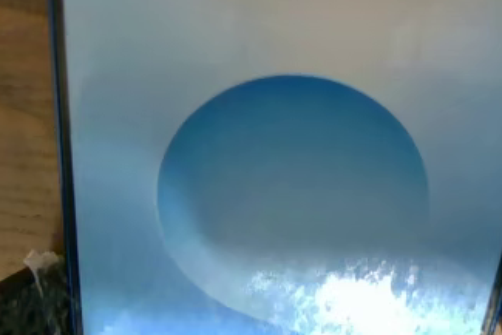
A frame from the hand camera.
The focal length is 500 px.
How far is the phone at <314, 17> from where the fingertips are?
Around 0.053 m.
